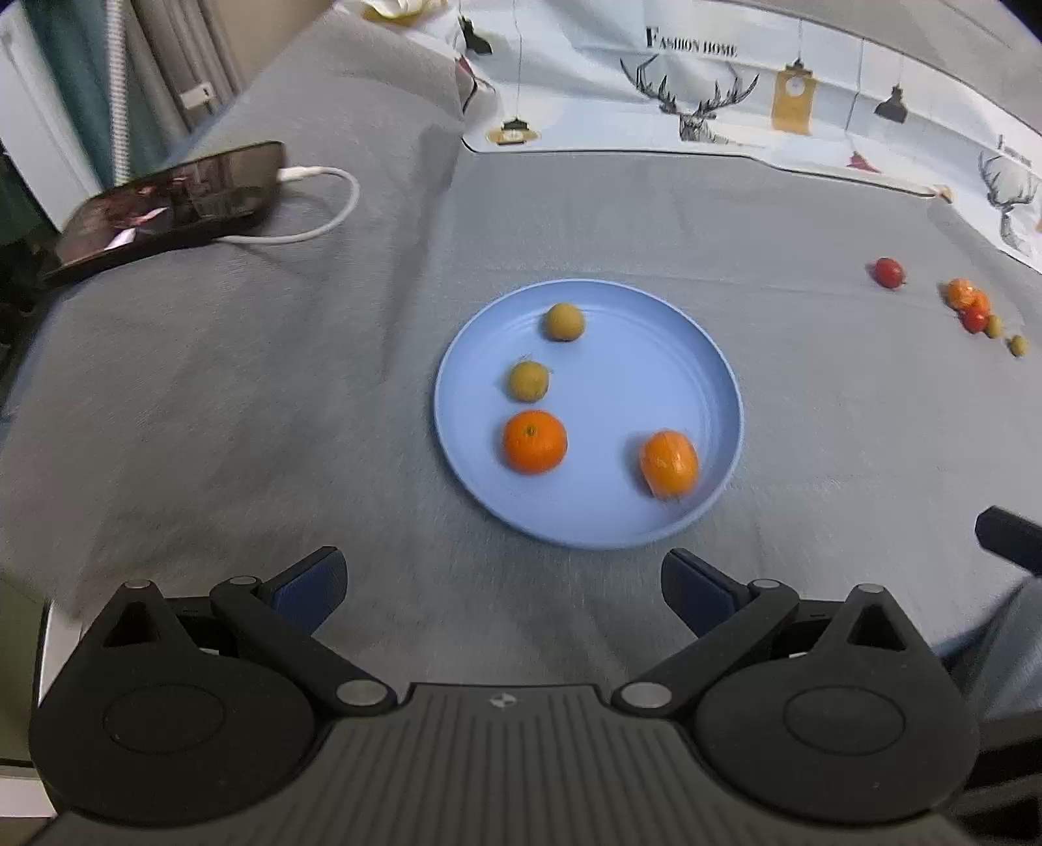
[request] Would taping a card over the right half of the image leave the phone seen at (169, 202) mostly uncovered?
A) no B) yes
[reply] B)
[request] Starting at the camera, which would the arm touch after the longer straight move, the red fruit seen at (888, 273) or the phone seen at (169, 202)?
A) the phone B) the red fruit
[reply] B)
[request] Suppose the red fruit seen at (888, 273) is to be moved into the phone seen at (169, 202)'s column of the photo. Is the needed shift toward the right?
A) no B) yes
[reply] A)
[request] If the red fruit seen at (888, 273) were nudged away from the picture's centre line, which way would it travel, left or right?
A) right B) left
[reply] A)
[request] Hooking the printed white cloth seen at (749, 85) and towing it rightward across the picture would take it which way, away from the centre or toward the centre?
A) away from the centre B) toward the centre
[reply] A)
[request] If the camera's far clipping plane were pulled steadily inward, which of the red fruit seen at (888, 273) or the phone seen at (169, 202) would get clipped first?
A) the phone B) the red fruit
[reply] B)
